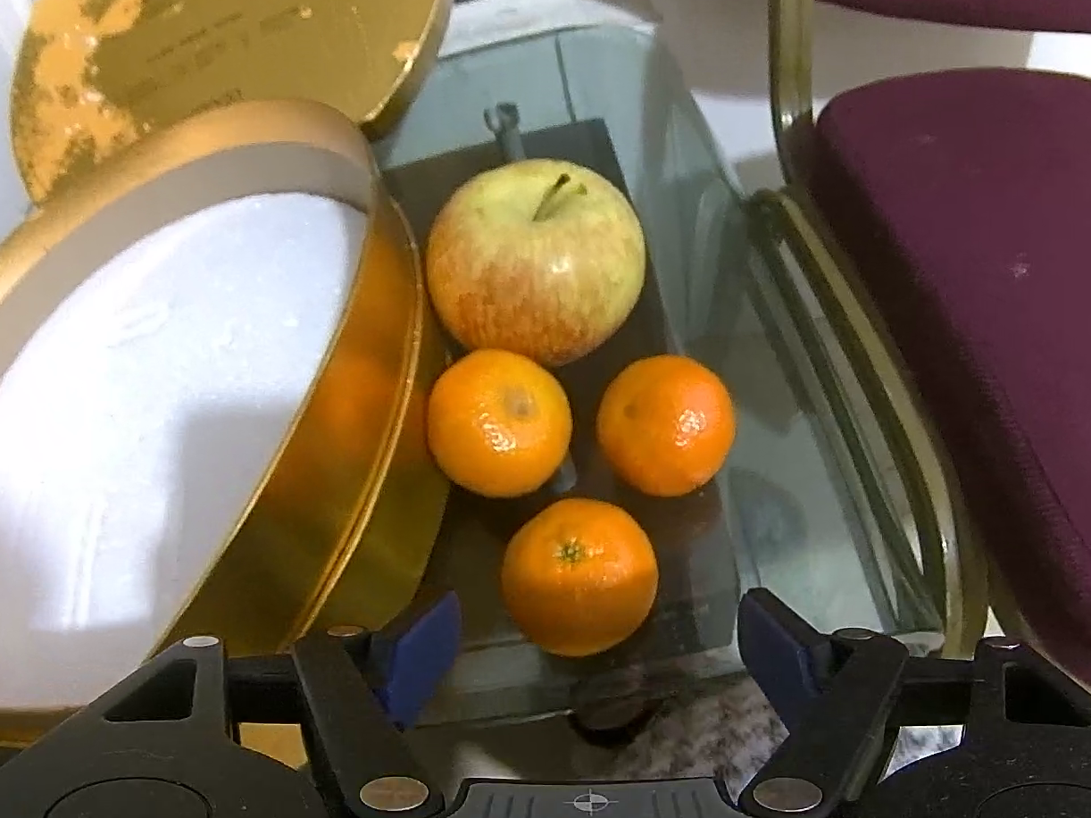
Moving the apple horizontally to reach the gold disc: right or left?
left
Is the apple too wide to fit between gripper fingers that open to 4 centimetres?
yes
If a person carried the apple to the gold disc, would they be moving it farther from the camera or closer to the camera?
farther
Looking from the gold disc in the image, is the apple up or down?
down
